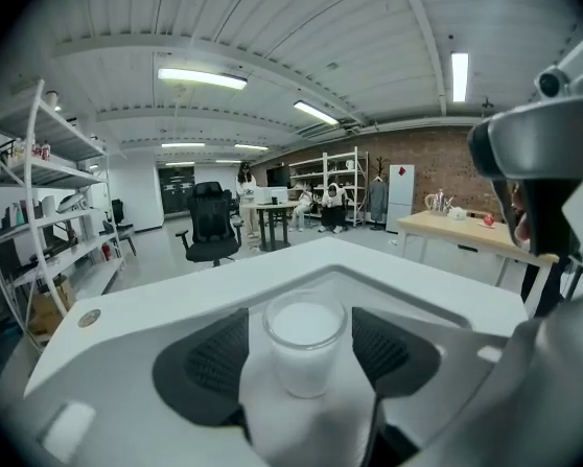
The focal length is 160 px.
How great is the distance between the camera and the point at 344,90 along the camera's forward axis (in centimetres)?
192.7

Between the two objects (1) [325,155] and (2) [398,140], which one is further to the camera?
(1) [325,155]

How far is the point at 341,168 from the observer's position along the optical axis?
3.571 metres

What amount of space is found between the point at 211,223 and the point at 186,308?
1.463m

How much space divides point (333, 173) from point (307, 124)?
1416mm

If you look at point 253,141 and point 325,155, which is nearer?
point 325,155

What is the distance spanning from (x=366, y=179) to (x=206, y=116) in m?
3.550

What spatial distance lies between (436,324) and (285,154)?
214.51 inches

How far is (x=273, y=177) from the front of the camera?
12.894ft

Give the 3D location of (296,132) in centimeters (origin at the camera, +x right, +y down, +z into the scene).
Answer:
(8.3, -259.8, 364.1)

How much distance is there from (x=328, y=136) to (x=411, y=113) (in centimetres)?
198.7

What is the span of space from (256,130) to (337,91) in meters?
2.378

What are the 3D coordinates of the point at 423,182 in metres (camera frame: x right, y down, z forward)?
(2.543, -1.017, 2.388)

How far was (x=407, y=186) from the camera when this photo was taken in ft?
7.397

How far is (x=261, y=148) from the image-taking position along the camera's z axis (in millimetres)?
4310

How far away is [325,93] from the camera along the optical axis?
76.76 inches

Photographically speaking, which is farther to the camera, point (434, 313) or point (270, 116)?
point (270, 116)

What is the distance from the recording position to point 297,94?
1.975 meters

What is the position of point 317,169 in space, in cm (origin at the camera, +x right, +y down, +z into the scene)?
(68.7, -176.7, 413.3)

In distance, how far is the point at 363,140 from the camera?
10.227 ft

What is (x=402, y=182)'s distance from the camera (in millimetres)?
2306

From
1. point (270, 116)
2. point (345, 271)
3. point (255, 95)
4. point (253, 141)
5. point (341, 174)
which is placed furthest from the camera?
point (253, 141)

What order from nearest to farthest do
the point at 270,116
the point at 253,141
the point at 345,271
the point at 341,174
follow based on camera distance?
1. the point at 345,271
2. the point at 270,116
3. the point at 341,174
4. the point at 253,141
